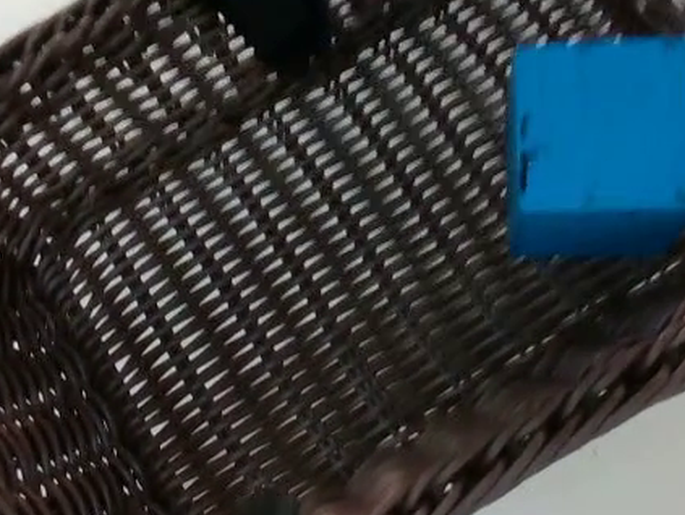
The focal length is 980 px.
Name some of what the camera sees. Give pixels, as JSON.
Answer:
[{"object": "blue cube", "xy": [604, 143]}]

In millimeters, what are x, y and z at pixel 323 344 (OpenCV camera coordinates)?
(-8, 36, 405)

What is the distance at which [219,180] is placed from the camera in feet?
1.431

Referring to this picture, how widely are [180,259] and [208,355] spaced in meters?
0.046

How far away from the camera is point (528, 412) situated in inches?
10.01

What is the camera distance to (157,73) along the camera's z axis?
1.276 ft

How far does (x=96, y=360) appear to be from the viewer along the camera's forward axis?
1.328 ft

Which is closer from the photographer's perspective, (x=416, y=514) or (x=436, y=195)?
(x=416, y=514)

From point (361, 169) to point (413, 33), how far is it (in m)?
0.072

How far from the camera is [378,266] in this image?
416mm

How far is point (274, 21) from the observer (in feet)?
1.113

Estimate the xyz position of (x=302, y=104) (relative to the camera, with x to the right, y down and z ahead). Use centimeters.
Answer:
(-1.8, -6.9, 44.7)

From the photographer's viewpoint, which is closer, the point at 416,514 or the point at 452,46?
the point at 416,514

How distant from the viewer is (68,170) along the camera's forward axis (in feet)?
1.333

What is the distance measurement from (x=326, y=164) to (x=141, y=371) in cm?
12.0

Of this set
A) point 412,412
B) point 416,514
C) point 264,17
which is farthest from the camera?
point 412,412

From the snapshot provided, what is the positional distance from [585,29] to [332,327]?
172mm

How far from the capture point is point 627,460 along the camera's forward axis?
42.4 cm
